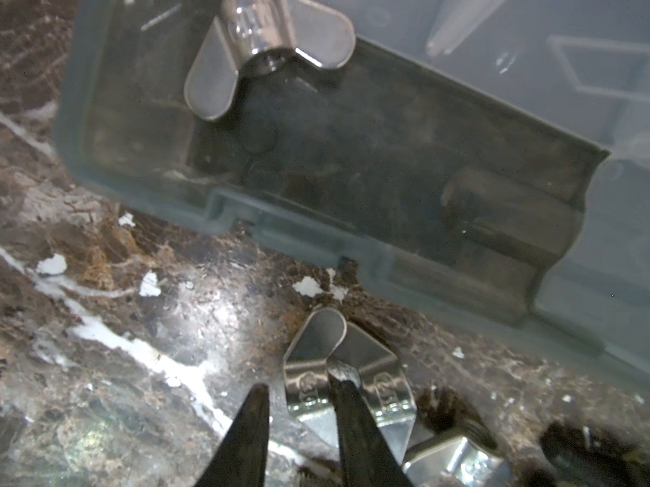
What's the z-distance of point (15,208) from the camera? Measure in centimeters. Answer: The depth is 9.5 cm.
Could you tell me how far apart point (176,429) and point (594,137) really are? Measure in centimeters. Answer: I get 19.3 cm.
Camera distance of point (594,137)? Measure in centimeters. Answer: Maybe 10.3 cm.
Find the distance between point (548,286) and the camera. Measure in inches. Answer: About 4.4 in from the camera.
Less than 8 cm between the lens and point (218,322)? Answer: no
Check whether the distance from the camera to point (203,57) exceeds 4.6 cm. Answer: yes
